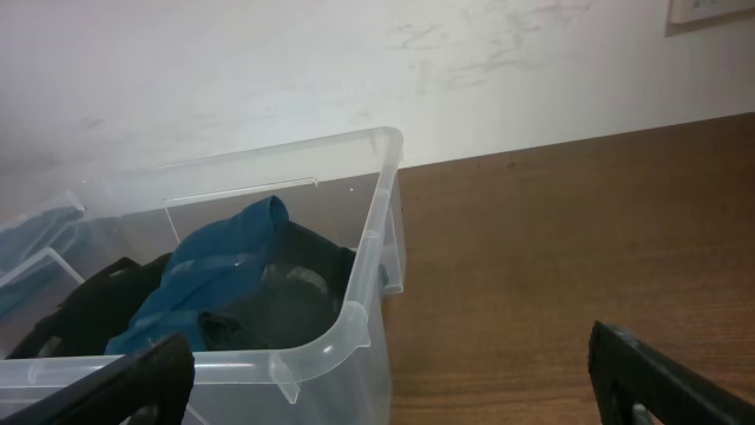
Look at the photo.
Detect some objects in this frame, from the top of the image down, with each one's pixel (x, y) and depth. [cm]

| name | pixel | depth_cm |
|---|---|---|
| clear plastic bin | [343, 189] | 41.0 |
| blue cloth | [222, 262] | 34.0 |
| black cloth | [300, 295] | 28.0 |
| black cloth | [102, 308] | 34.4 |

